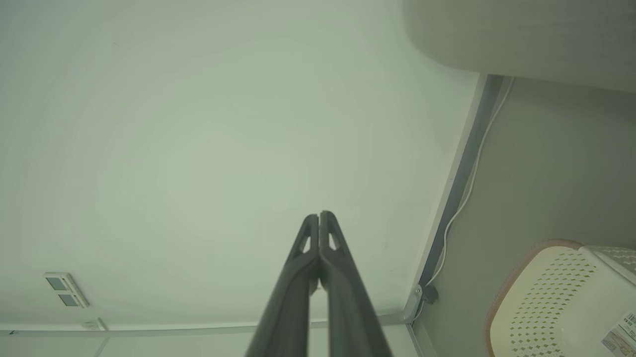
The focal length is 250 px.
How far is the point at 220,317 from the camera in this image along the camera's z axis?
95.8cm

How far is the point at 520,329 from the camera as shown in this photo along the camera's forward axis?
44.7 centimetres

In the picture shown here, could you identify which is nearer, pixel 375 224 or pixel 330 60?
pixel 330 60

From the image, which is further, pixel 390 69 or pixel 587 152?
pixel 390 69

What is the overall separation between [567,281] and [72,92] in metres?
1.09

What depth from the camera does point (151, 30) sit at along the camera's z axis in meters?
0.52

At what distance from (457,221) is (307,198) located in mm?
499

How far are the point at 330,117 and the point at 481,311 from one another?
0.69 m

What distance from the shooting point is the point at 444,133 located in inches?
27.39

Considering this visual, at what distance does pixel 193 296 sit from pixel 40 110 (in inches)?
27.62

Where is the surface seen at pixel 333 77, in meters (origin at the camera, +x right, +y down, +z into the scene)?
(0.045, -0.291, 0.600)

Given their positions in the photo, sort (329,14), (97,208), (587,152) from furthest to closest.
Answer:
(97,208), (329,14), (587,152)

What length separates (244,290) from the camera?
90.0cm

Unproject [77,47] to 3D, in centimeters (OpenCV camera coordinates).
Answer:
(-53.0, -33.2, 52.4)

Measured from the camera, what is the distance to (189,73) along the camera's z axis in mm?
569

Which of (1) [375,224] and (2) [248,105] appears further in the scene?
(1) [375,224]

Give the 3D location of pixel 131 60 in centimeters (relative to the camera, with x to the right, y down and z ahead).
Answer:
(-41.5, -30.7, 54.6)

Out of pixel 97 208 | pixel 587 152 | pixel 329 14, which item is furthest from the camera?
pixel 97 208

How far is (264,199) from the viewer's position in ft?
2.42

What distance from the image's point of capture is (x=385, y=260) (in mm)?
892

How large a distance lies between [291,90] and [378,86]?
22.0 centimetres

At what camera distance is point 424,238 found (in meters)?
0.87

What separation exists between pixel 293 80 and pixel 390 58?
0.24 metres
